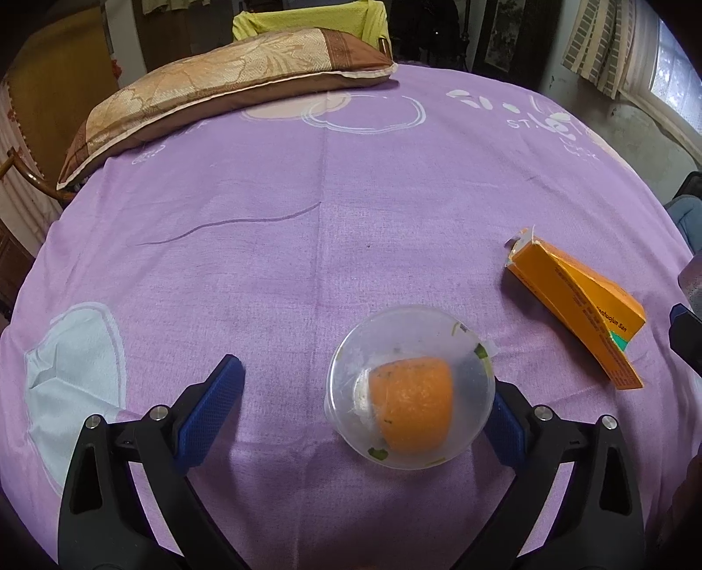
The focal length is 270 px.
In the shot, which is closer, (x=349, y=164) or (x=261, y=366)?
(x=261, y=366)

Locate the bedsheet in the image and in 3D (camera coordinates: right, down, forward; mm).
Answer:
(308, 228), at (-27, -31, 159)

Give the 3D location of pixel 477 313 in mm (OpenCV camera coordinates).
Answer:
(63, 17, 125)

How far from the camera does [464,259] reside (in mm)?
144

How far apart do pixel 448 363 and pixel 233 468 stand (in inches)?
3.78

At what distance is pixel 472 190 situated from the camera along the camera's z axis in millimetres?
182

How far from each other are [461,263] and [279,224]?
11.2 cm

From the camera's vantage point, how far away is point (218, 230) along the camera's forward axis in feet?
0.528

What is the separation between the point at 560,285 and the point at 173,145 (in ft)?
1.316

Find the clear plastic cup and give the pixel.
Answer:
[410,385]

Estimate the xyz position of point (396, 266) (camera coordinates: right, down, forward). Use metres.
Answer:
(0.024, -0.007, 0.142)

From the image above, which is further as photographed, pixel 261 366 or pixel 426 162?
pixel 426 162

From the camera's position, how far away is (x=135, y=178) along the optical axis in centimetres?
22.1

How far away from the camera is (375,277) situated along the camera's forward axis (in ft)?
0.455

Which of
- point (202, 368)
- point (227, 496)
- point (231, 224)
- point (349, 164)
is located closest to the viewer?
point (227, 496)

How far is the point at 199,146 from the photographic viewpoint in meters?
0.243

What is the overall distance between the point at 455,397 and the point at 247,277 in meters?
0.116

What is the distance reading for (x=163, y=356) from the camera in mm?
112

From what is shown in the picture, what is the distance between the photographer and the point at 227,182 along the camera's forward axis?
193 millimetres
